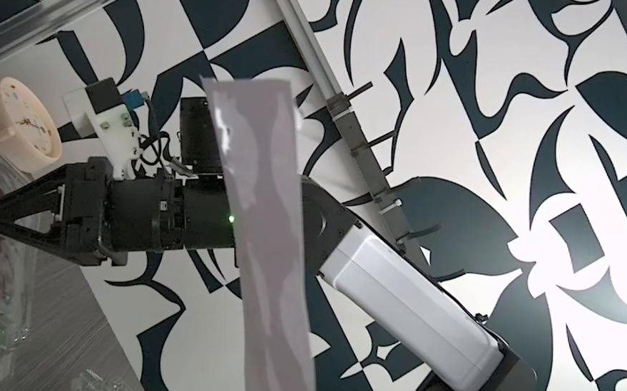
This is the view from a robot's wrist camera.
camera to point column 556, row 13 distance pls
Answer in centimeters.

79.1 cm

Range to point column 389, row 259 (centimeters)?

40.5 cm

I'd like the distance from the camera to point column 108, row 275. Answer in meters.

0.760 m

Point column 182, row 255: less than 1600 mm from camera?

Yes

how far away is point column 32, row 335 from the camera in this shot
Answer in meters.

0.521 m

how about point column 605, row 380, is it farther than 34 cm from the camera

Yes

